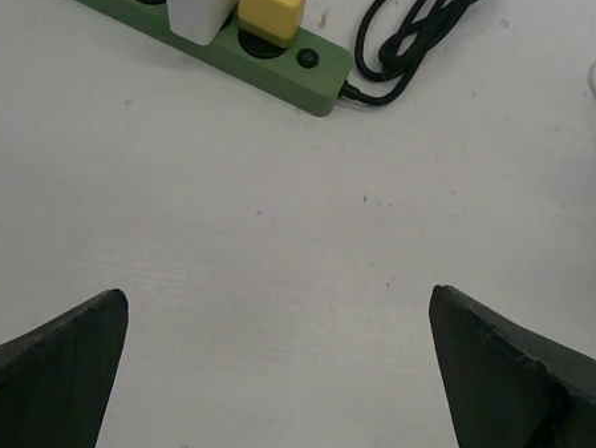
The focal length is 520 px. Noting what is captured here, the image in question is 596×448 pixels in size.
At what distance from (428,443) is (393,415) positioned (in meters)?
0.03

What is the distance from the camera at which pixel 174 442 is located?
0.31 m

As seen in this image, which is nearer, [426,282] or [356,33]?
[426,282]

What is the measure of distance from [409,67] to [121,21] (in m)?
0.22

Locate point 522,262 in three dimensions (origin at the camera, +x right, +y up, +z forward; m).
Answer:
(0.164, -0.028, 0.376)

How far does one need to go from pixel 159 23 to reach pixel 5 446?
1.106 feet

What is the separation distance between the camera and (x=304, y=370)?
33.2 centimetres

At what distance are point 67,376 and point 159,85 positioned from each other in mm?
302

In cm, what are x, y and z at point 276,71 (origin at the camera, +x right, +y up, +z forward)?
(-1.5, 10.8, 36.3)

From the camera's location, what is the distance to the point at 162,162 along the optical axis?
36.0 centimetres

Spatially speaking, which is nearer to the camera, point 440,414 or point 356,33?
point 440,414

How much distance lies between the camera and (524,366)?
88mm

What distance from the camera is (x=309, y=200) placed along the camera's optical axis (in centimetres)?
36.7

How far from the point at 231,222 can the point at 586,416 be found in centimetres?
29.9

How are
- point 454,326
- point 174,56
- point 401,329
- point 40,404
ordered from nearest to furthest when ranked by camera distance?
point 40,404 → point 454,326 → point 401,329 → point 174,56

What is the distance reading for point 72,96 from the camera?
36.5cm

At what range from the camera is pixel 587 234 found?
0.39 m

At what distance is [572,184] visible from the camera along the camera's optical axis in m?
0.40

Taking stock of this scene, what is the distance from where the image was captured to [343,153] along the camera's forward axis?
0.38 metres

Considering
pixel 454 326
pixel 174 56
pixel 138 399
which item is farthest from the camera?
pixel 174 56

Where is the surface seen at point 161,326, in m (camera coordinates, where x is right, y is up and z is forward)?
(-0.086, -0.064, 0.328)

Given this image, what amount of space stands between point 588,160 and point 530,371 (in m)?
0.39
